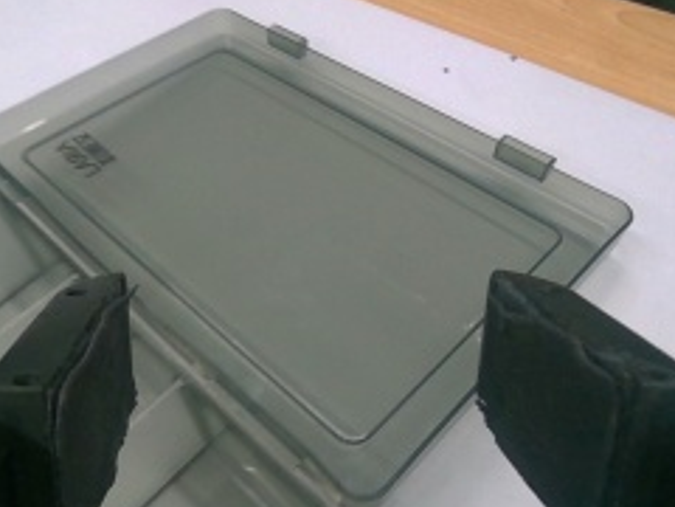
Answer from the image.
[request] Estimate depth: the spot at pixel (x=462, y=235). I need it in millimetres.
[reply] 228
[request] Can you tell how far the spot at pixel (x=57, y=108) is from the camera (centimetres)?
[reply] 27.1
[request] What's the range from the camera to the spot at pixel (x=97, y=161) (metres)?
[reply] 0.247
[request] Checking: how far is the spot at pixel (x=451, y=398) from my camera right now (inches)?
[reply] 7.5
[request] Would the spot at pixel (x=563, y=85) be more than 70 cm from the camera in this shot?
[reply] No.
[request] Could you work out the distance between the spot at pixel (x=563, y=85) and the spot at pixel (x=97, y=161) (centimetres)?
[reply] 20.0
